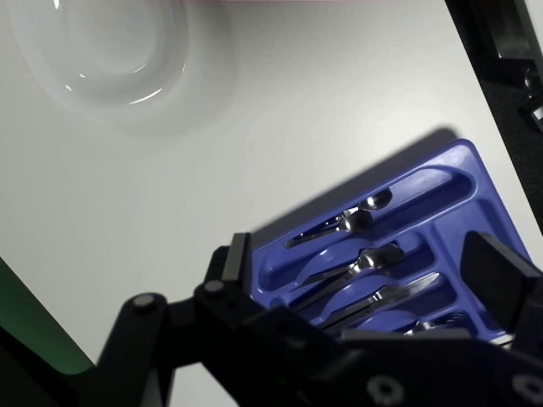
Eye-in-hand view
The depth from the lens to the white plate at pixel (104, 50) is 51 centimetres.
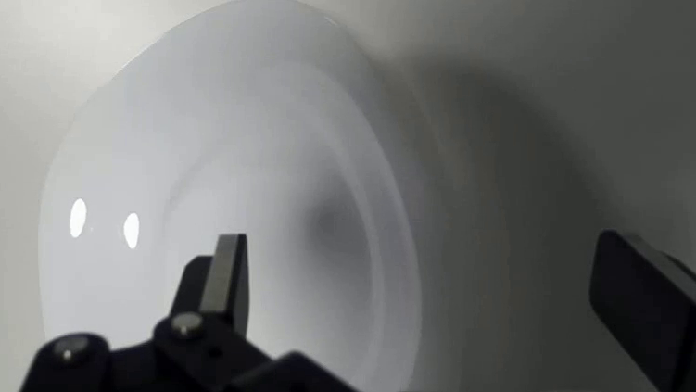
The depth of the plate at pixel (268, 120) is 29 centimetres.
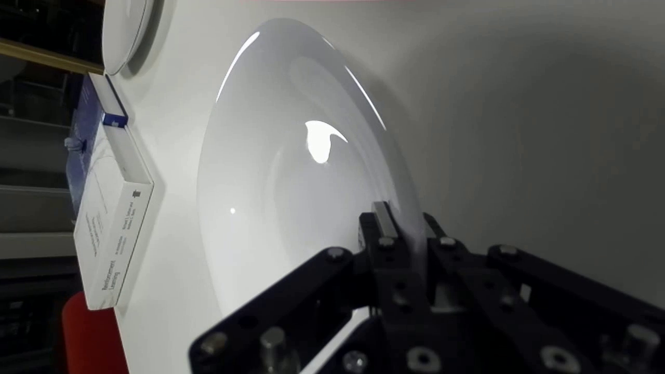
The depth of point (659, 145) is 14 centimetres.
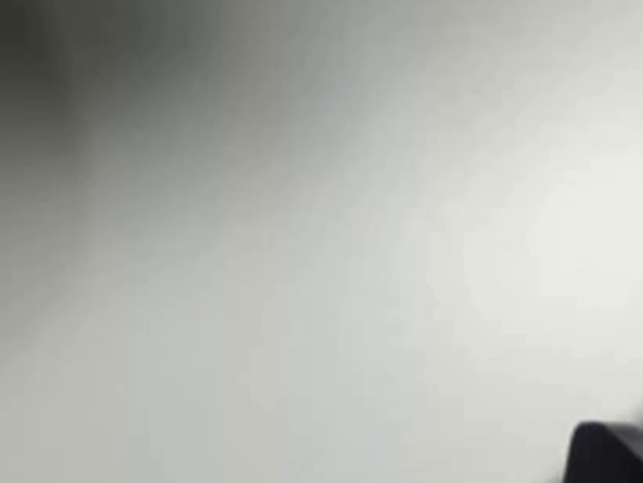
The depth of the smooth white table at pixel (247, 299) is 37 centimetres.
